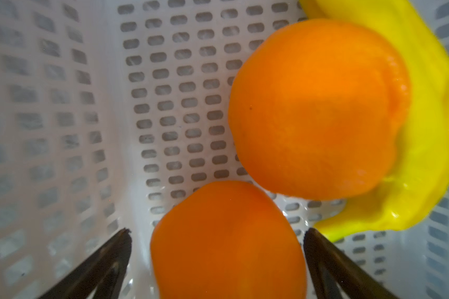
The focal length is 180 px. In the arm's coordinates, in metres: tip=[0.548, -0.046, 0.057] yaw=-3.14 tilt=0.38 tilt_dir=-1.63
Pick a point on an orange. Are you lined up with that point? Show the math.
Orange: pixel (319, 100)
Where the gripper would land: (218, 209)
Gap right in the picture ≈ 0.037 m
Gap up in the picture ≈ 0.066 m
Picture right, in the arm's axes = (cos(yaw), sin(yaw)) = (cos(-3.14), sin(-3.14)) = (-1.000, -0.002)
Picture up, in the arm's axes = (-sin(yaw), cos(yaw)) = (0.002, -1.000)
Move = gap right × picture right + gap up × picture up = 0.037 × (-1.000, -0.002) + 0.066 × (0.002, -1.000) = (-0.037, -0.066) m
New position = tip + move = (0.548, -0.046) + (-0.037, -0.066) = (0.511, -0.112) m
Distance to move = √((-0.037)² + (-0.066)²) = 0.076 m
Lined up (within 0.02 m)? 0.076 ≥ 0.02, so no
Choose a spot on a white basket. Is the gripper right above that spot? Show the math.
White basket: pixel (104, 68)
Where the gripper would land: (218, 209)
Gap right in the picture ≈ -0.067 m
Gap up in the picture ≈ 0.089 m
Picture right, in the arm's axes = (cos(yaw), sin(yaw)) = (cos(-3.14), sin(-3.14)) = (-1.000, -0.002)
Picture up, in the arm's axes = (-sin(yaw), cos(yaw)) = (0.002, -1.000)
Move = gap right × picture right + gap up × picture up = -0.067 × (-1.000, -0.002) + 0.089 × (0.002, -1.000) = (0.067, -0.089) m
New position = tip + move = (0.548, -0.046) + (0.067, -0.089) = (0.615, -0.135) m
Distance to move = √(0.067² + (-0.089)²) = 0.111 m
Lined up (within 0.02 m)? 0.111 ≥ 0.02, so no
